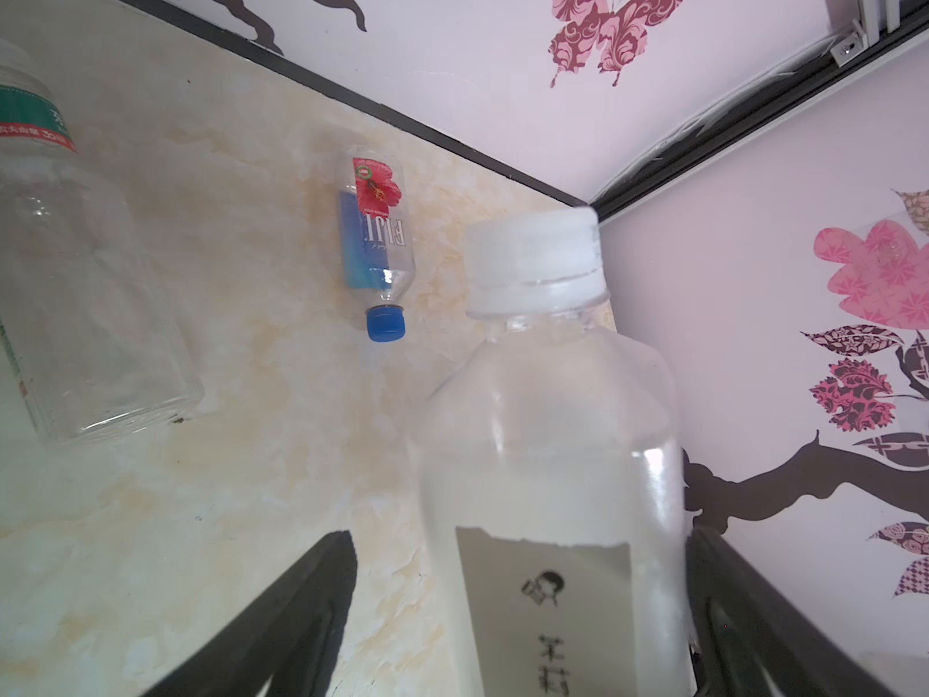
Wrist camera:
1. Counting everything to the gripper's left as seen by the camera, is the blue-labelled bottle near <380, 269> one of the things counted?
yes
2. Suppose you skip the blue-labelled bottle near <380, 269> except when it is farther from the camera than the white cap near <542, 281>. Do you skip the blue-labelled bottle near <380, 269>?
no
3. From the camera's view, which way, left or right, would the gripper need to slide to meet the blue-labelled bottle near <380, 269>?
left
